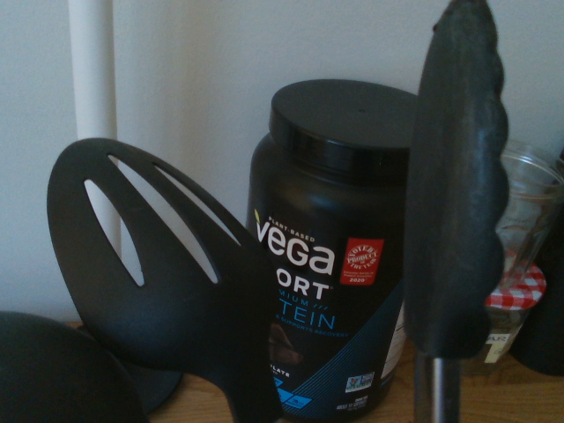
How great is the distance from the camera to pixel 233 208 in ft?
1.51

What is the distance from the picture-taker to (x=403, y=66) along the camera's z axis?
0.41m

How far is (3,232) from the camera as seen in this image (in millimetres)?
447

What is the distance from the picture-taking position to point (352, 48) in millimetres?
398

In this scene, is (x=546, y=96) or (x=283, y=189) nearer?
(x=283, y=189)

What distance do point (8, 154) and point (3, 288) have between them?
5.43 inches

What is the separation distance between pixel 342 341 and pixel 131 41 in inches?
9.90

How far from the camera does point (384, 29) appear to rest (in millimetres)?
394

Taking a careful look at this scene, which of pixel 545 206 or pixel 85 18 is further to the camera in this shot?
pixel 545 206

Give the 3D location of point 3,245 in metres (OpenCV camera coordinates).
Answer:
(-0.236, 0.033, 0.454)

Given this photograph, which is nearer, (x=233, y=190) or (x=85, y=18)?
(x=85, y=18)

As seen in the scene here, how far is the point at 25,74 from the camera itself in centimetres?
38.0

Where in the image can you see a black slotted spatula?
(166, 264)

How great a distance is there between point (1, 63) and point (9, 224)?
13.7 centimetres

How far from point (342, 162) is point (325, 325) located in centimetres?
11.7

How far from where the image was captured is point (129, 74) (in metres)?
0.38

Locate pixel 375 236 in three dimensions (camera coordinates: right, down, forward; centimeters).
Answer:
(5.4, 1.8, 31.3)

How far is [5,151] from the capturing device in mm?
409
